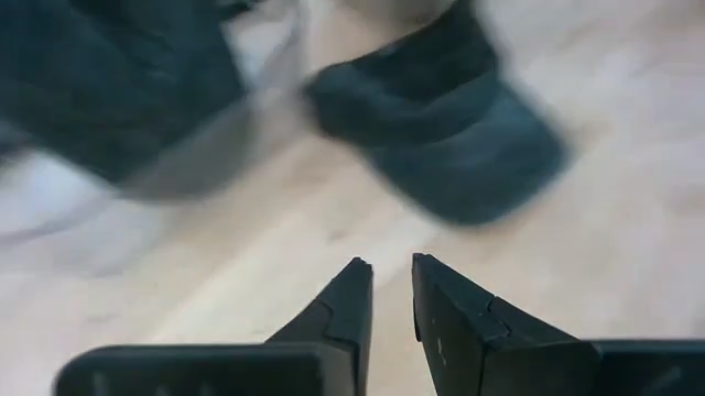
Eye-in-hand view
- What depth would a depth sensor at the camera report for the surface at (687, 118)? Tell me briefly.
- Roughly 33.0 centimetres from the viewpoint.
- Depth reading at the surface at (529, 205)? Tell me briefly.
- Estimated at 29.7 centimetres.
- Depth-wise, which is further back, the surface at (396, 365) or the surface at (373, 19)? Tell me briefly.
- The surface at (373, 19) is further away.
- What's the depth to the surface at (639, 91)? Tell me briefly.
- About 34.1 centimetres from the camera.
